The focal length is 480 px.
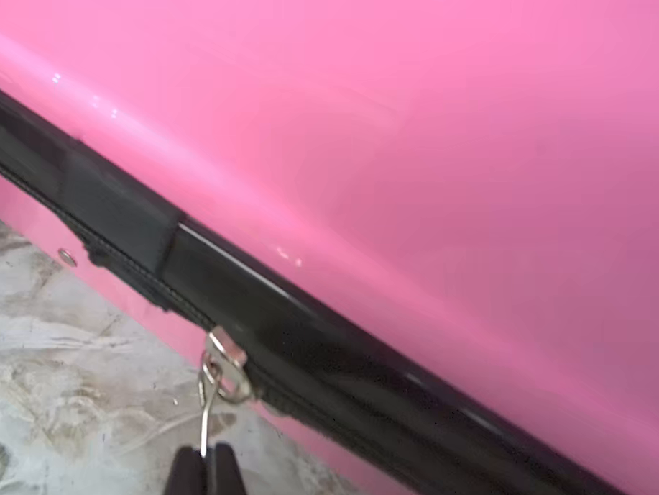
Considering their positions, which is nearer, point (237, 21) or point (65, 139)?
point (237, 21)

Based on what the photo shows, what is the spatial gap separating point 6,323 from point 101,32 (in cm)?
18.4

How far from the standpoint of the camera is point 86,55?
0.241ft

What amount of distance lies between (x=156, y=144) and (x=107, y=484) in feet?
0.522

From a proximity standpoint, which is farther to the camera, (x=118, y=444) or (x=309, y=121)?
(x=118, y=444)

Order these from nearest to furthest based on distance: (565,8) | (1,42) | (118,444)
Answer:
(565,8) → (1,42) → (118,444)

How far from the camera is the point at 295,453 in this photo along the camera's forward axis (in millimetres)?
211

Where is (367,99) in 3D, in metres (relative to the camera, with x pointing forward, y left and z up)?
(0.063, -0.004, 0.018)

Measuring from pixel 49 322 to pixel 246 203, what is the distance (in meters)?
0.175

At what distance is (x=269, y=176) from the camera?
0.076m

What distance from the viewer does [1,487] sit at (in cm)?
17.2

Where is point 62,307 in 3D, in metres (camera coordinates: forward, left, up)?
(0.210, 0.126, -0.028)

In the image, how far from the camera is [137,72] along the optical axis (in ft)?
0.236

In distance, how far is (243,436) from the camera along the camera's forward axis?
0.682 ft

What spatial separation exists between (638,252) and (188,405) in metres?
0.181

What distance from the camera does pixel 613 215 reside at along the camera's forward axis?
0.064 metres

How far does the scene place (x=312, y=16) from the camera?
0.059 metres

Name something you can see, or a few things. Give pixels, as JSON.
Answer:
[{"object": "black zippers", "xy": [121, 207]}]
